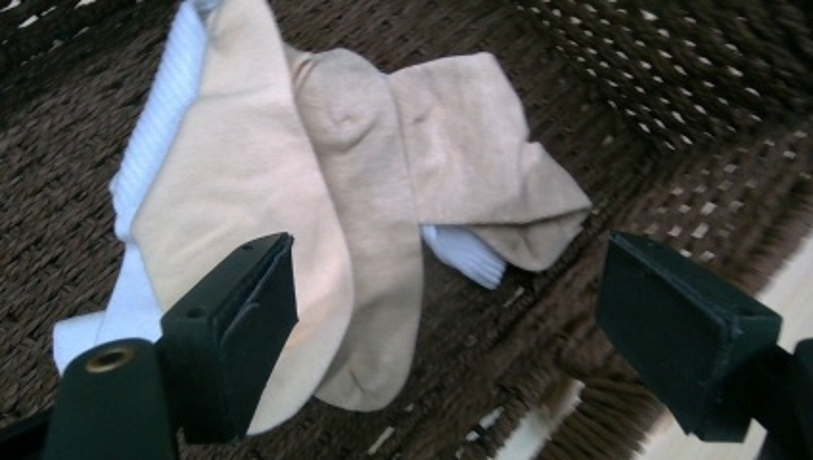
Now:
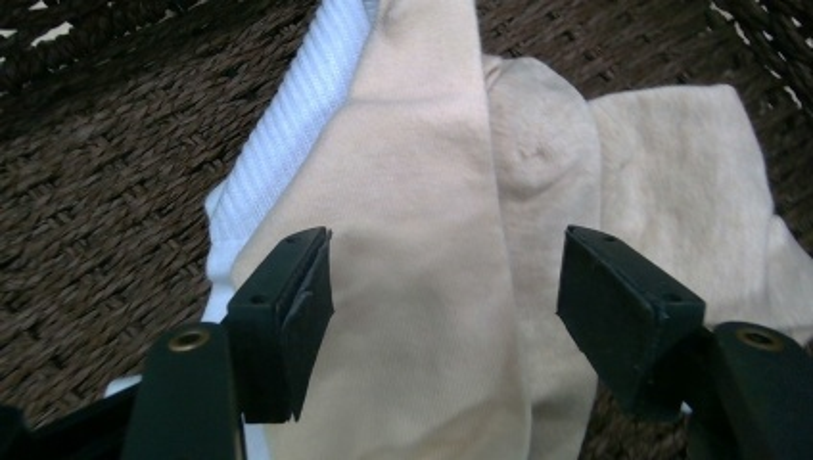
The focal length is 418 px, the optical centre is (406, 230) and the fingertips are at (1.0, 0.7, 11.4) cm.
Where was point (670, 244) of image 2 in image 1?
[461, 171]
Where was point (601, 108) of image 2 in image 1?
[396, 79]
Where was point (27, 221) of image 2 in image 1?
out of view
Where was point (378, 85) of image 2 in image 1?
[217, 84]
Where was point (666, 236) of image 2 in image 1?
[458, 166]
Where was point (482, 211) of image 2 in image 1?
[304, 163]
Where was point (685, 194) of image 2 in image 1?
[466, 134]
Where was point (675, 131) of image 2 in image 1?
[454, 89]
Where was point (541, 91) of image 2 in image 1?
[345, 73]
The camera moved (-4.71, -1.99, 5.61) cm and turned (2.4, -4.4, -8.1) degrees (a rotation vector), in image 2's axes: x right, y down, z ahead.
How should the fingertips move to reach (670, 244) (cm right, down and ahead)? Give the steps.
Same point in image 1: (461, 171)
Lens distortion: small
Without the rotation = (461, 171) rotated by (-2.4, 4.4, 8.1) degrees = (500, 199)
Parallax in x = 500 − 670 = -170 px
Pixels from centre = 500 − 406 = 94 px
Depth = (focal length × move right − pixels from centre × move ahead) / parallax = (418 × (-4.71) − 94 × 5.61) / (-170) = (-1968.78 − 527.34) / (-170) = -2496.12 / (-170) = 14.7 cm
Right of the camera = (x − centre x) × depth / focal length = (670 − 406) × 14.7 / 418 = 9.3 cm
Down from the camera = (y − centre y) × depth / focal length = (244 − 230) × 14.7 / 418 = 0.5 cm
From the fingertips = (right, down, depth) − fingertips = (9.3, 0.5, 14.7) − (1.0, 0.7, 11.4) = (8.3, -0.2, 3.3) cm
Between the fingers? no
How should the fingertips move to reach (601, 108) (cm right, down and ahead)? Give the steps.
Same point in image 1: (396, 79)
Lens distortion: small
Without the rotation = (396, 79) rotated by (-2.4, 4.4, 8.1) degrees = (448, 100)
Parallax in x = 448 − 601 = -153 px
Pixels from centre = 448 − 406 = 42 px
Depth = (focal length × move right − pixels from centre × move ahead) / parallax = (418 × (-4.71) − 42 × 5.61) / (-153) = (-1968.78 − 235.62) / (-153) = -2204.4 / (-153) = 14.4 cm
Right of the camera = (x − centre x) × depth / focal length = (601 − 406) × 14.4 / 418 = 6.7 cm
Down from the camera = (y − centre y) × depth / focal length = (108 − 230) × 14.4 / 418 = -4.2 cm
From the fingertips = (right, down, depth) − fingertips = (6.7, -4.2, 14.4) − (1.0, 0.7, 11.4) = (5.7, -4.9, 3.0) cm
Between the fingers? no
